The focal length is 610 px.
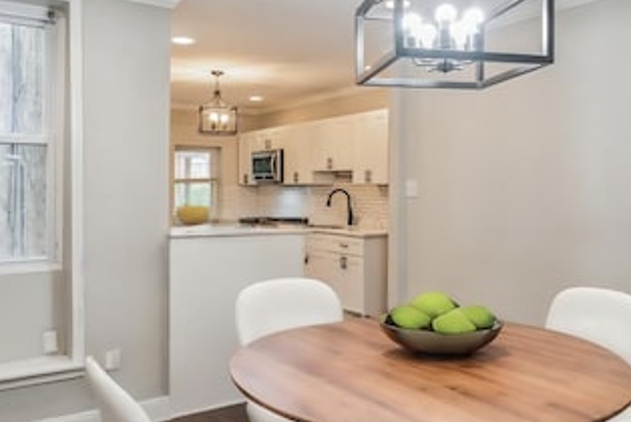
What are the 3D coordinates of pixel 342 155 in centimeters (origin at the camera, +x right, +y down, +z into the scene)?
(29, -57, 621)

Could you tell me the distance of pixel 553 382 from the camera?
63.6 inches

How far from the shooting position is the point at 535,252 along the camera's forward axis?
11.5ft

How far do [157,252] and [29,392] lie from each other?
3.05ft

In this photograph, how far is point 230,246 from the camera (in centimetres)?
361

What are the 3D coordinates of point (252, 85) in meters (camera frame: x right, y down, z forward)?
(-0.66, -1.35, 6.48)

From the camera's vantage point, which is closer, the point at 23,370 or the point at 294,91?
the point at 23,370

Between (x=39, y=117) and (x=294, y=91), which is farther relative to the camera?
(x=294, y=91)

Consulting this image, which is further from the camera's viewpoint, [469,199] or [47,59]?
[469,199]

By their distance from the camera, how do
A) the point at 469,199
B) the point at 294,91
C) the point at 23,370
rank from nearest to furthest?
the point at 23,370 → the point at 469,199 → the point at 294,91

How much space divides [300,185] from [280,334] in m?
5.42

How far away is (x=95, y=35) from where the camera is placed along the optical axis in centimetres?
324

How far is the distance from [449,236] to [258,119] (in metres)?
5.18

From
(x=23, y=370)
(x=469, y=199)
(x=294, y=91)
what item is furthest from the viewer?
(x=294, y=91)

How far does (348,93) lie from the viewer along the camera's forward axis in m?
6.77

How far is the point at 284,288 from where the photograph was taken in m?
2.58

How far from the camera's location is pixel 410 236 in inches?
174

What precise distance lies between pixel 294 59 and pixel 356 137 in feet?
3.89

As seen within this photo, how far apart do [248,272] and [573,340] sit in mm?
2065

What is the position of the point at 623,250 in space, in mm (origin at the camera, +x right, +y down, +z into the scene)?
(1595, 200, 3065)

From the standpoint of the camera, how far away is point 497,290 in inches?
147

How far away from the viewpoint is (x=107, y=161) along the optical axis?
330 centimetres

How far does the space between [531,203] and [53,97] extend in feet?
8.93
